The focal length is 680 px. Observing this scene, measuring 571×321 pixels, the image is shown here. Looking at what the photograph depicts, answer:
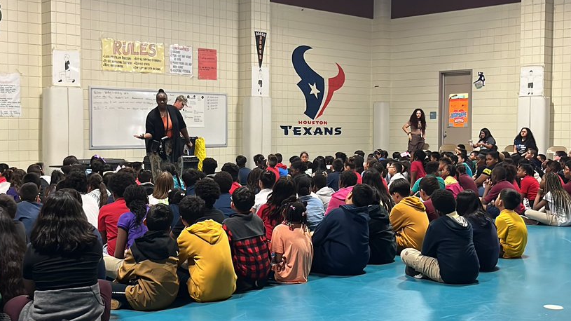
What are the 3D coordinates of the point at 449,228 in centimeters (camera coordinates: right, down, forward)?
(133, 55, 554)

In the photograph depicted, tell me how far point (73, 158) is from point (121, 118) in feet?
11.1

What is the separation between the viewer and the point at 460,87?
54.0 ft

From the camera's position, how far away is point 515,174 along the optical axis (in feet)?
29.2

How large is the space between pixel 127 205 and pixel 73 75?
23.0 feet

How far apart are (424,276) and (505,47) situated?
1098 centimetres

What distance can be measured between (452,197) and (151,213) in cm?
242

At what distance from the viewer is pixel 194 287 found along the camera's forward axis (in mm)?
4956

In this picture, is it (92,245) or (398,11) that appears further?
(398,11)

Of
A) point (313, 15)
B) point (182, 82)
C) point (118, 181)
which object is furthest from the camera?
point (313, 15)

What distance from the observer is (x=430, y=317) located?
4.69 meters

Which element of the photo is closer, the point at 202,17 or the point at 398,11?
the point at 202,17

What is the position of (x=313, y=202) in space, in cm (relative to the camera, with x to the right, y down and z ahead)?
(28, 42, 669)

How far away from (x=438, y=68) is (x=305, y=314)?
1294 centimetres

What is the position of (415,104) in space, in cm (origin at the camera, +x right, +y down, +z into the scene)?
(326, -141, 1713)

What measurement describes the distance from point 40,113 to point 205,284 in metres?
7.74

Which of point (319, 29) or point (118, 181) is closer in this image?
point (118, 181)

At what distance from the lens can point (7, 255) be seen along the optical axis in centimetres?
403

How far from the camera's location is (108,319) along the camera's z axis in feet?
13.8

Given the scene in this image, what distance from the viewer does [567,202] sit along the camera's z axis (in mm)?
8914

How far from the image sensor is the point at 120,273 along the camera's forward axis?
4.78 metres

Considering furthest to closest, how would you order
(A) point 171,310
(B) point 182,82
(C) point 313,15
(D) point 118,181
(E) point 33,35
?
1. (C) point 313,15
2. (B) point 182,82
3. (E) point 33,35
4. (D) point 118,181
5. (A) point 171,310

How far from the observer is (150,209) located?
4.67 metres
